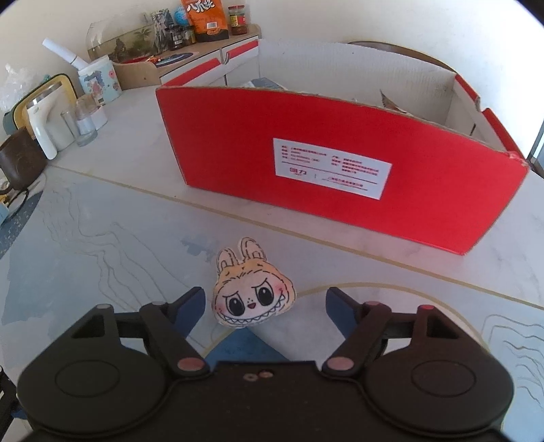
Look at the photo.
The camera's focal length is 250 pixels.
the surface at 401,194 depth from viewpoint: 15.5 cm
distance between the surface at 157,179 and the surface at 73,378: 25.4 cm
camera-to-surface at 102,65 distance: 42.0 cm
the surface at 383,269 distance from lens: 17.7 cm
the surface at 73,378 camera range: 3.9 cm
